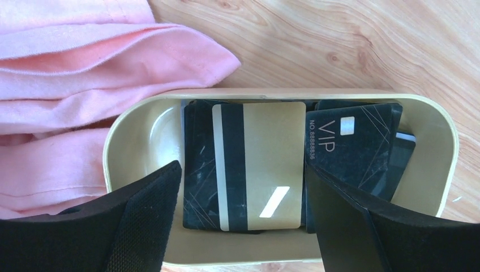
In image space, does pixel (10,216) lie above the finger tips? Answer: no
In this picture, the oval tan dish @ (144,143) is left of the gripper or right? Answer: left
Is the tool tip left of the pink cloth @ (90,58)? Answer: no
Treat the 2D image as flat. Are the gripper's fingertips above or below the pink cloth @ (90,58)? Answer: below
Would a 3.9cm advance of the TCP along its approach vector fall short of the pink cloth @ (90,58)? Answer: no
